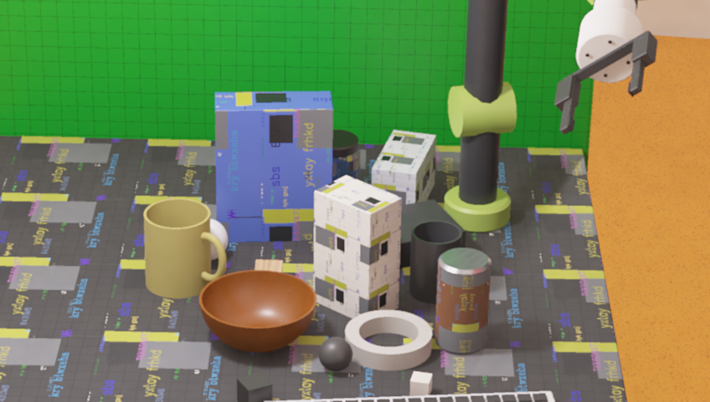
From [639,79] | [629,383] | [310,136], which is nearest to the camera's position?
[639,79]

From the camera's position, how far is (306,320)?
2752mm

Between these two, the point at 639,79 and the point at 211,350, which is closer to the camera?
the point at 639,79

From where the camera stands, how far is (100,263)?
2978mm

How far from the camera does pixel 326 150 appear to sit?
2983 mm

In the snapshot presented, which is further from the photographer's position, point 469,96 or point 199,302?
point 469,96

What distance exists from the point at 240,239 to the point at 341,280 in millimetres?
240

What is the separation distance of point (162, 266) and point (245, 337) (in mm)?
210

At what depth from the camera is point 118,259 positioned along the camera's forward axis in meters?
2.989

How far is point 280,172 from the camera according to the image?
2.993 metres

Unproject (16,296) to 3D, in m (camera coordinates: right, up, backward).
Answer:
(-0.444, -0.126, -2.893)

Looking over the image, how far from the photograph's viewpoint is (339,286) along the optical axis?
285.2 centimetres

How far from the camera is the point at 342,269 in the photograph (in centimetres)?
283.7

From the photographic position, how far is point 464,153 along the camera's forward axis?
305.1 centimetres

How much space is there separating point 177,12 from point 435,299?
0.643 m

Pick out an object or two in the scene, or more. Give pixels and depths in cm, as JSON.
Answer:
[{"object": "ball", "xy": [335, 354], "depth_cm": 271.6}]

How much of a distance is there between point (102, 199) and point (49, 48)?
269 millimetres

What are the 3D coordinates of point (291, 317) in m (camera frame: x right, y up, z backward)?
(-0.081, -0.150, -2.828)
